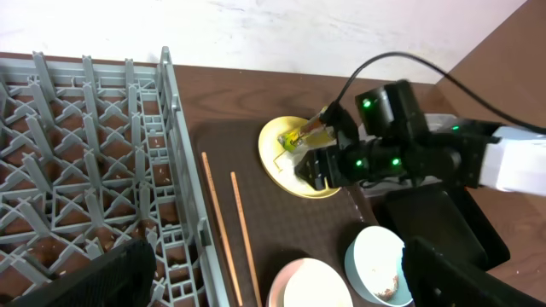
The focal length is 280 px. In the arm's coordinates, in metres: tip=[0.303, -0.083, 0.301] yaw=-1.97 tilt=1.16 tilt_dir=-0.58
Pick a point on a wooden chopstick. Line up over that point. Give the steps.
Wooden chopstick: pixel (203, 153)
Spot straight below the gripper: below the picture
Gap right in the picture ≈ -0.011 m
Gap up in the picture ≈ 0.254 m
Picture right, in the arm's axes = (cos(yaw), sin(yaw)) = (cos(-1.97), sin(-1.97)) = (-0.389, -0.921)
Picture up, in the arm's axes = (-sin(yaw), cos(yaw)) = (0.921, -0.389)
Move = gap right × picture right + gap up × picture up = -0.011 × (-0.389, -0.921) + 0.254 × (0.921, -0.389) = (0.238, -0.089) m
Goal = tip + move = (0.303, -0.083) + (0.238, -0.089) = (0.541, -0.172) m
Distance to move = √(0.238² + (-0.089)²) = 0.254 m
Lined up to begin with (within 0.02 m)? 0.254 ≥ 0.02, so no
